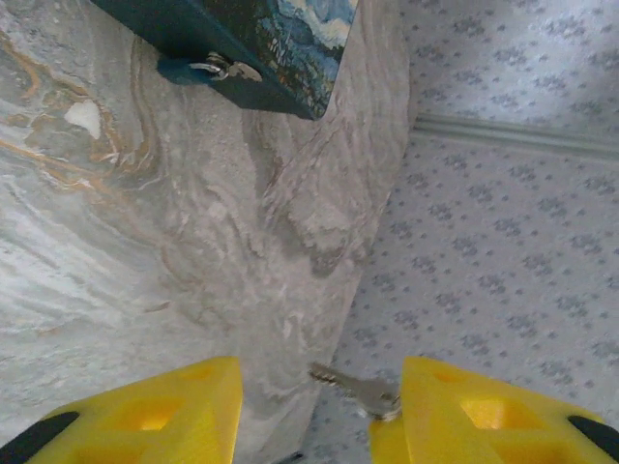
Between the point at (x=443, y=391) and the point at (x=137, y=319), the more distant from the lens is the point at (x=137, y=319).
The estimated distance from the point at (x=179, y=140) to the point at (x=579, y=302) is 66.9 centimeters.
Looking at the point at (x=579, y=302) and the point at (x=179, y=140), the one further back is the point at (x=579, y=302).
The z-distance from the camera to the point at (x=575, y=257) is 64.5 centimeters.
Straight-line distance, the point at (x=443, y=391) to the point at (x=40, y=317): 23.8 centimeters.
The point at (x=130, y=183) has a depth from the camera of 25.2 centimeters.
